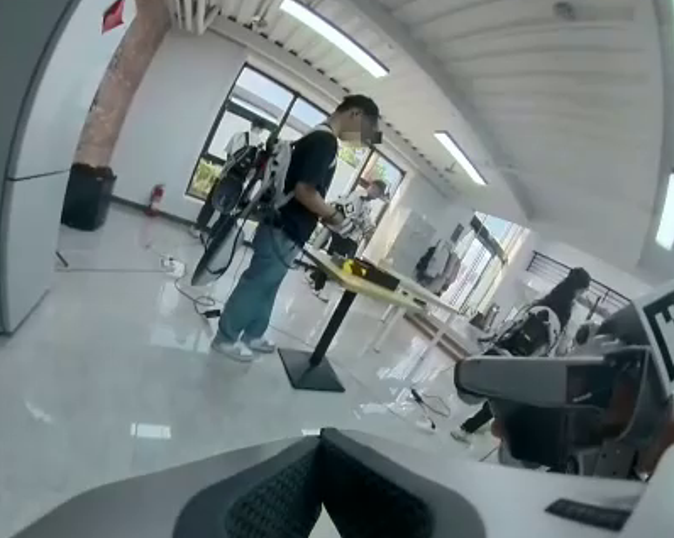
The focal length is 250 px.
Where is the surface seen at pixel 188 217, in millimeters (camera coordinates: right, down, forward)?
(-2118, -804, 3384)

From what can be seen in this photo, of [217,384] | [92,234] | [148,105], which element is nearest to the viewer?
[217,384]

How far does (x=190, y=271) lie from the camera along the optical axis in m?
2.049

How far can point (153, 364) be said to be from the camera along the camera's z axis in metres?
0.947

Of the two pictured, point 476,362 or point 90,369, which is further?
point 90,369

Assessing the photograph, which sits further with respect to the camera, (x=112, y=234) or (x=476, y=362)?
(x=112, y=234)

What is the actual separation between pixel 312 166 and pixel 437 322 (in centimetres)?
452.3

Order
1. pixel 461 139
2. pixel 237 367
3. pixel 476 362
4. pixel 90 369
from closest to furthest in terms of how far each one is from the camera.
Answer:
pixel 476 362
pixel 90 369
pixel 237 367
pixel 461 139

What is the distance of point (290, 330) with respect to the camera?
1966 millimetres

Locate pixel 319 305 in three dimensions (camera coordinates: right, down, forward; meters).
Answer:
(-0.202, 0.414, 2.898)

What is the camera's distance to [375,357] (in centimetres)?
226.3

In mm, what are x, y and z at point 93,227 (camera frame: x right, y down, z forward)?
(-2136, -456, 1745)

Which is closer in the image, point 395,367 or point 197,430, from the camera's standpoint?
point 197,430

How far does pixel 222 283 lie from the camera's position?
85.21 inches

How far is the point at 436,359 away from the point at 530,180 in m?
2.835

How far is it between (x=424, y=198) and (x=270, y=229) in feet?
15.401

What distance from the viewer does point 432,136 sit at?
3.751m

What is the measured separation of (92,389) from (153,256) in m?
1.573

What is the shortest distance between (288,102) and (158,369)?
4.090 m

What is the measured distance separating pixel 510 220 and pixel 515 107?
2.717 meters

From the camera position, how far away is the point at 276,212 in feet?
3.679

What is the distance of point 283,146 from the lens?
1.091 metres

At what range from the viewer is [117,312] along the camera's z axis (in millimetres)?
1111
